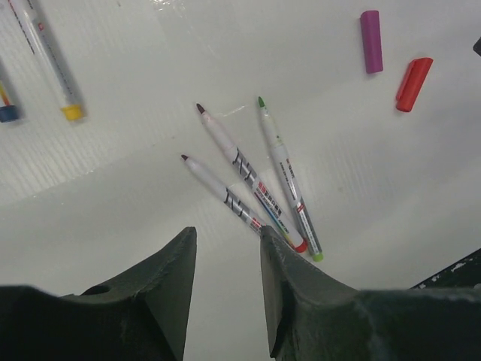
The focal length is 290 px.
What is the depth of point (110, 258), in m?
0.199
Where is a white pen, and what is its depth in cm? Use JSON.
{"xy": [32, 26], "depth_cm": 15.6}
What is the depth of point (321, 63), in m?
0.208
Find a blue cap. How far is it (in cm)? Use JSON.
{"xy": [9, 113], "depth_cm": 16.3}
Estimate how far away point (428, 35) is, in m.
0.225
